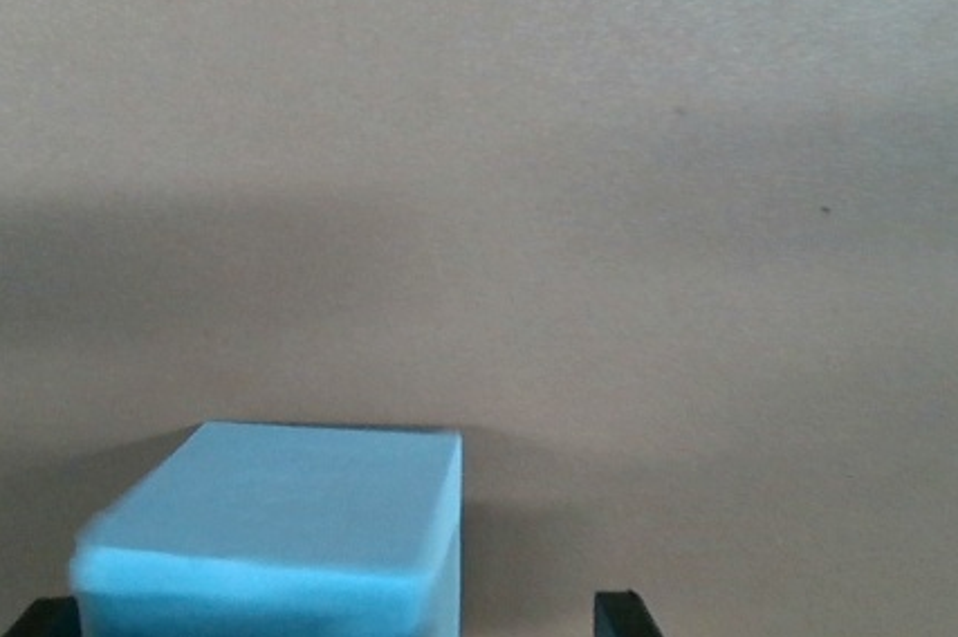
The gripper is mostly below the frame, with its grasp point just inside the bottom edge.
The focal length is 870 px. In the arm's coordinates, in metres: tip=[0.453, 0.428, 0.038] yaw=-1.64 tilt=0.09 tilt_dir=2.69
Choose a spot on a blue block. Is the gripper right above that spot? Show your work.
Blue block: pixel (281, 539)
Going straight down, the gripper lands at: (341, 611)
Error right in the image ≈ -0.007 m
Error up in the image ≈ 0.027 m
Image right, in the arm's axes = (cos(yaw), sin(yaw)) = (cos(-1.64), sin(-1.64)) = (-0.069, -0.998)
Image up, in the arm's axes = (-sin(yaw), cos(yaw)) = (0.998, -0.069)
Move = error right * image right + error up * image up = -0.007 * (-0.069, -0.998) + 0.027 * (0.998, -0.069) = (0.027, 0.005) m
New position = tip + move = (0.453, 0.428) + (0.027, 0.005) = (0.480, 0.433) m
Distance to move = sqrt(0.027^2 + 0.005^2) = 0.027 m
Lined up (within 0.02 m)? 0.027 >= 0.02, so no
